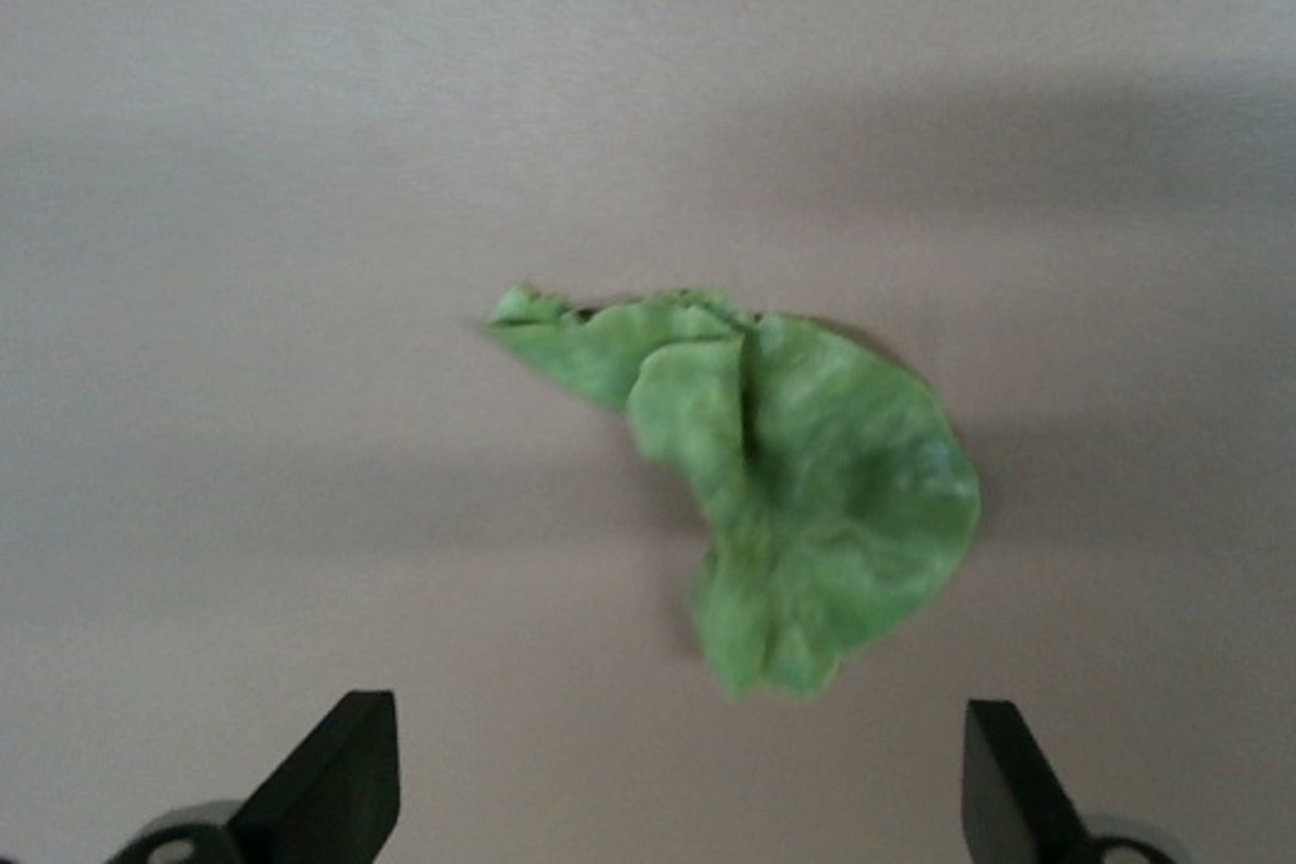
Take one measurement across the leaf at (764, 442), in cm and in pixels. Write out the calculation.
True size ≈ 11.2 cm
Endpoints: (666, 296), (888, 628)
Size in pixels = √((888 − 666)² + (628 − 296)²) = 399 px
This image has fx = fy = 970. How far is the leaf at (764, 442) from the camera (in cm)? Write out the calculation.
Distance from the camera = focal length × true size ÷ size in pixels = 970 × 11.2 ÷ 399 = 27.2 cm
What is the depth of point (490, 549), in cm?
27.8
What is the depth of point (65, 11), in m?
0.24
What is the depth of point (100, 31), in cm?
24.2
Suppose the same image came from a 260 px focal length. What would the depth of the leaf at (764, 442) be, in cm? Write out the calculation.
Distance from the camera = focal length × true size ÷ size in pixels = 260 × 11.2 ÷ 399 = 7.3 cm
